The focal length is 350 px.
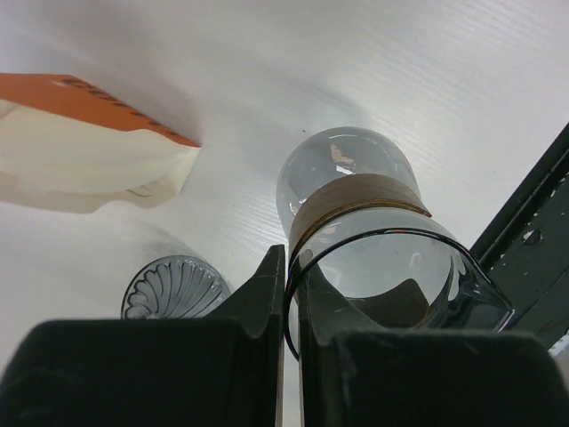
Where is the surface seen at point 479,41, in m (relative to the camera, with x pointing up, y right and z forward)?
(0.132, 0.146, 0.263)

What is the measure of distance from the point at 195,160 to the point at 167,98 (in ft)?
0.185

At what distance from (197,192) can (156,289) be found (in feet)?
0.347

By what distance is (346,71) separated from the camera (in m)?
0.276

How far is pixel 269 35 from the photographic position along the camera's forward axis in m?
0.268

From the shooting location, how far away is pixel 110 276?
1.197 feet

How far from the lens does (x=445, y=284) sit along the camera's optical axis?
149mm

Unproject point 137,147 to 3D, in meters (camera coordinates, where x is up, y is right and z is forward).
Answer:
(0.046, -0.105, 0.239)

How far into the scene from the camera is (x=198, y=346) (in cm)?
3.3

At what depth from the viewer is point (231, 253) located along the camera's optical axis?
1.140ft

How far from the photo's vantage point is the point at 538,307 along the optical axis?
0.351 metres

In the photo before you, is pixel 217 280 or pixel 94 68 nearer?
pixel 94 68

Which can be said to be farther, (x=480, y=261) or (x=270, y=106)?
(x=480, y=261)

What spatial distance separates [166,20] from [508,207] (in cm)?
33.4

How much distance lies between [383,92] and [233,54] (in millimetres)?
124

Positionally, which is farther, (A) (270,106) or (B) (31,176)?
(A) (270,106)

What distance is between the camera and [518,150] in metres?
0.295
